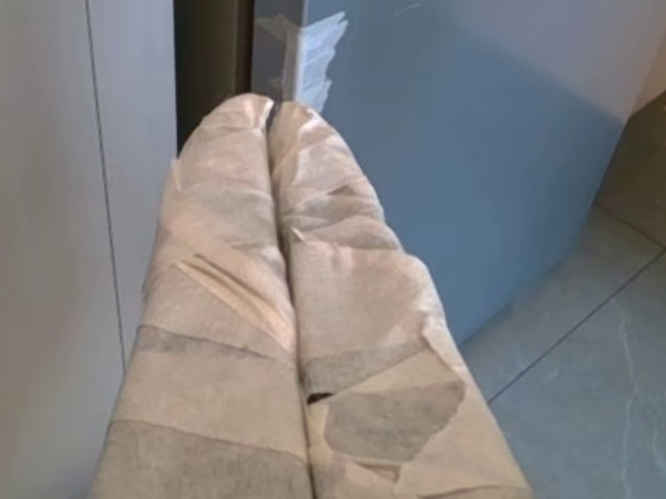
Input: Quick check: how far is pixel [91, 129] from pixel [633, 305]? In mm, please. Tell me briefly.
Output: Approximately 938 millimetres.
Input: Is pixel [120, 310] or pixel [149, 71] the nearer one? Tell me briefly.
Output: Pixel [149, 71], I think.
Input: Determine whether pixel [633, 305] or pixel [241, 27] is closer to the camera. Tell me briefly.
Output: pixel [241, 27]
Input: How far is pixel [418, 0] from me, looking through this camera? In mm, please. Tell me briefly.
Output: Its depth is about 663 millimetres.
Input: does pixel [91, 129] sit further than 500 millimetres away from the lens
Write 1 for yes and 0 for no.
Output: 1
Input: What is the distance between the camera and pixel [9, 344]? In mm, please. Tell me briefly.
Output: 691 millimetres.
